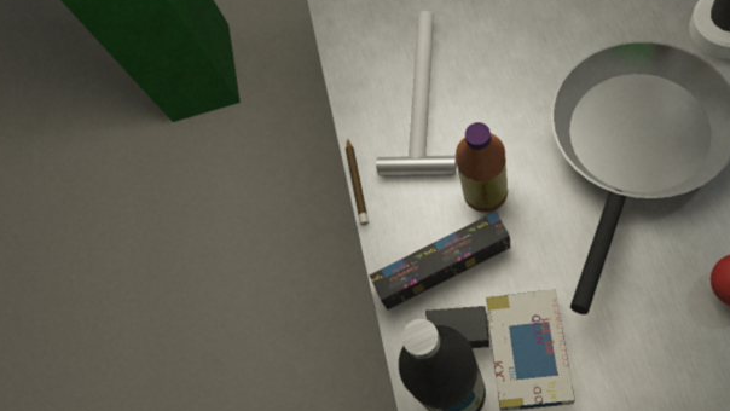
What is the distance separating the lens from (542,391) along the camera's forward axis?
780 mm

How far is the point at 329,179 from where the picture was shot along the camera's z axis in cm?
183.4

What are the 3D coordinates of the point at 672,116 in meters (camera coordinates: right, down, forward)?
(0.422, -0.122, 0.910)

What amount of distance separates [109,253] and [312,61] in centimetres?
77.4

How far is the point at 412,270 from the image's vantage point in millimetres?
859

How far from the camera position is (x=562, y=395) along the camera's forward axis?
0.773 metres

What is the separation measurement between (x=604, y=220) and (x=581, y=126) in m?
0.169

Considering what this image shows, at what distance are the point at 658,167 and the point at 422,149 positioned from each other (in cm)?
31.8

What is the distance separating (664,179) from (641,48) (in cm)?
19.0

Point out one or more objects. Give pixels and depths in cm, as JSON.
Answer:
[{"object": "pan", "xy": [642, 132], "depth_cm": 91.0}, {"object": "marker", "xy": [357, 184], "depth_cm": 96.2}, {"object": "box", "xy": [529, 351], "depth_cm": 80.1}]

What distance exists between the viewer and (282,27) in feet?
6.831

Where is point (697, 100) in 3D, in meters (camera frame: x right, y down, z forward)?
(0.459, -0.144, 0.911)

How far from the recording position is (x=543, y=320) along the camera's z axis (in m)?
0.812

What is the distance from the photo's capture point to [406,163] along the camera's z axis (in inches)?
37.14

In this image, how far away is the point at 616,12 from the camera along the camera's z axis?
1.000 metres
